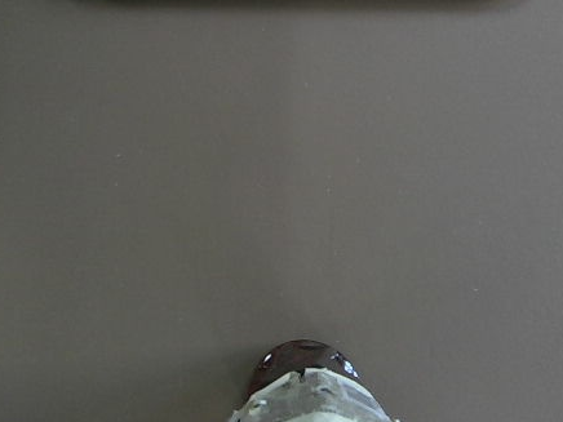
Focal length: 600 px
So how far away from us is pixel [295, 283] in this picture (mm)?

347 millimeters.

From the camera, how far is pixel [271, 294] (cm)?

34.7 centimeters.

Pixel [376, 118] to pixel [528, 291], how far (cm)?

13.2 centimeters.

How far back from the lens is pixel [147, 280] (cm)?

35.0 centimeters.

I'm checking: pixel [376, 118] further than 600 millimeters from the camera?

No.

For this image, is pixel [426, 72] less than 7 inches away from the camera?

No.

